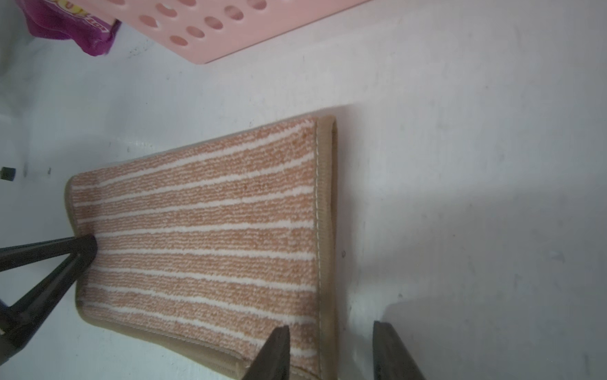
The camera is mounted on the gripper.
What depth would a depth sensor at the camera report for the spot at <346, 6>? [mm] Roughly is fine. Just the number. 112
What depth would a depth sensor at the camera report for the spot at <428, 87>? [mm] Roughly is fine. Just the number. 96
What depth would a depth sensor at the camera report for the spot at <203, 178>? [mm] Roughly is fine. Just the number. 140
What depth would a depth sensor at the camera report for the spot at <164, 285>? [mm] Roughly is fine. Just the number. 149
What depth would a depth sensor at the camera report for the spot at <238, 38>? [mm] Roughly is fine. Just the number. 132
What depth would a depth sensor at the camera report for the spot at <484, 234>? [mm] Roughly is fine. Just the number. 83
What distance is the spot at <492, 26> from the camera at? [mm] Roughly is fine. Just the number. 88
